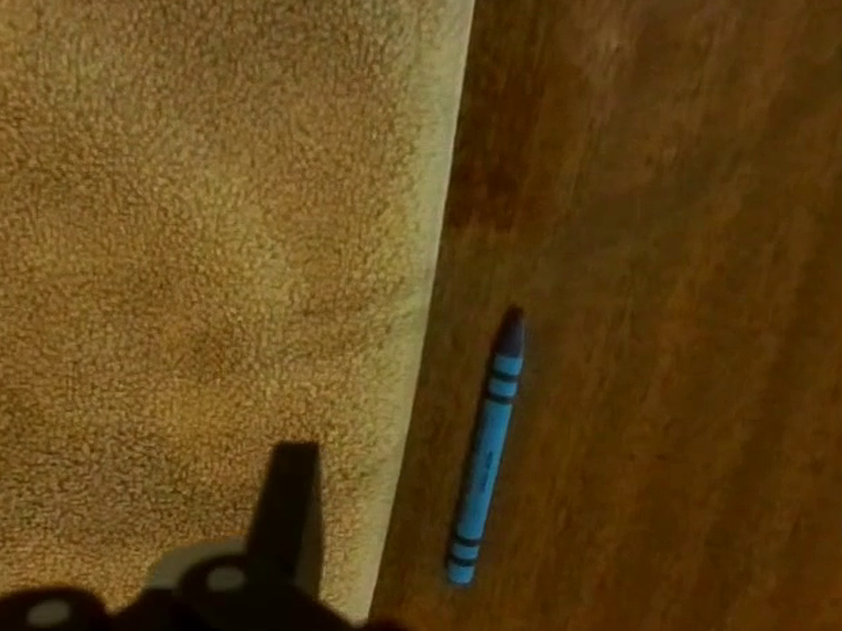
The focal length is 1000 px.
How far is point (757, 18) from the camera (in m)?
0.262
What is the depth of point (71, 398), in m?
0.274
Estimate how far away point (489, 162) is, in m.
0.267
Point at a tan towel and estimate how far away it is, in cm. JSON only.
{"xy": [34, 88], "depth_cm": 24.9}
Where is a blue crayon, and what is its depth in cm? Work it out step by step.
Location: (511, 343)
Edges: (456, 584), (518, 309)
Apparent span = sqrt((518 - 456)^2 + (584 - 309)^2) = 282 px
True span: about 8.5 cm
Distance = focal length * true span / apparent span = 1000 * 8.5 / 282 = 30.1 cm
